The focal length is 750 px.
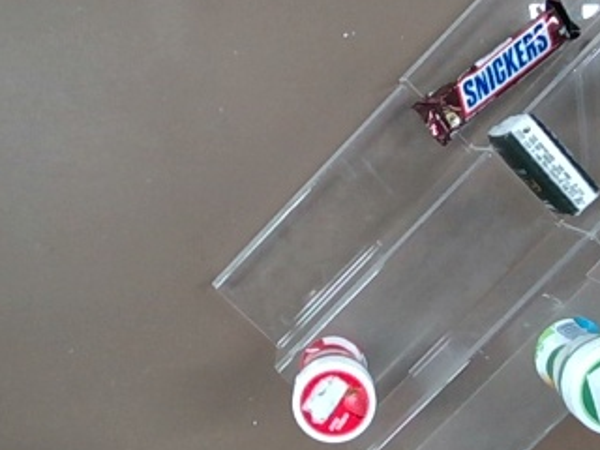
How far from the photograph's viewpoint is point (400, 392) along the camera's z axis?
0.60 metres

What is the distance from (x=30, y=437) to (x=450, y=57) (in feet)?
1.55

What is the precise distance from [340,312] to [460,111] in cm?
19.2

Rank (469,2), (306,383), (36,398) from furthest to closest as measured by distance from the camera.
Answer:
1. (36,398)
2. (469,2)
3. (306,383)

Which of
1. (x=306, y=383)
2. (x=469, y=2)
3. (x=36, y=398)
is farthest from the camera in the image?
(x=36, y=398)

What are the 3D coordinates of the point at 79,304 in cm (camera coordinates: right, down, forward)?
(-18.3, 6.7, 62.9)

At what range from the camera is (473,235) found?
0.60 metres

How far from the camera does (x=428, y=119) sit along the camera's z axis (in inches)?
20.87

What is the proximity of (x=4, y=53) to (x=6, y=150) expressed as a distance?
0.252 ft

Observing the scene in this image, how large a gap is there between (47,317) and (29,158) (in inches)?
5.21

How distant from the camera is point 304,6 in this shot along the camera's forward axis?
1.974 ft

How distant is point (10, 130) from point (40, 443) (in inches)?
10.37

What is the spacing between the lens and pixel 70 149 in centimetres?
61.8

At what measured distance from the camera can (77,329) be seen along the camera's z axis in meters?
0.63

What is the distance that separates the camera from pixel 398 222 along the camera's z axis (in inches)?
23.93

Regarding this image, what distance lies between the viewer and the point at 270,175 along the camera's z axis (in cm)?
61.3

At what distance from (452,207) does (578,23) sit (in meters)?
0.17

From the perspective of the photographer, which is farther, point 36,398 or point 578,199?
point 36,398

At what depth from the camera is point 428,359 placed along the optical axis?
1.978ft

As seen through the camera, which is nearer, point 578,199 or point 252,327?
point 578,199

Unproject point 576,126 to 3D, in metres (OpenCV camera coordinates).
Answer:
(0.222, -0.079, 0.591)

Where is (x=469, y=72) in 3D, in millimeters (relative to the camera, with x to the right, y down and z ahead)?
(117, -105, 512)
